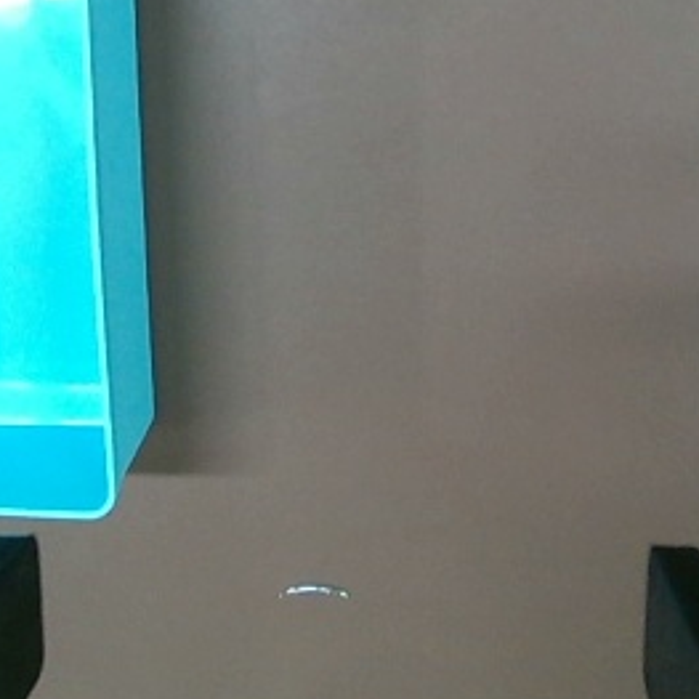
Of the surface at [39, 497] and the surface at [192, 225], the surface at [192, 225] is lower.
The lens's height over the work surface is 588mm.
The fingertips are 437mm off the work surface.
